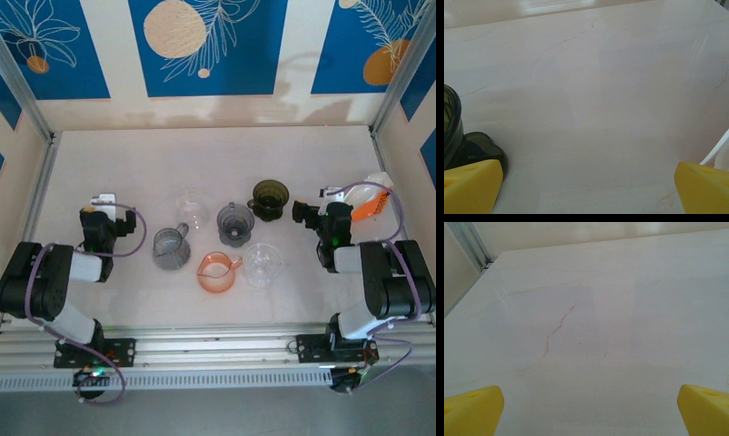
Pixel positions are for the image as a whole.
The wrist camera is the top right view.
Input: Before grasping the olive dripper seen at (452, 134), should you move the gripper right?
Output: No
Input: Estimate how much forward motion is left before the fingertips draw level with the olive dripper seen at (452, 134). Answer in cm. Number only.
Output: 1.5
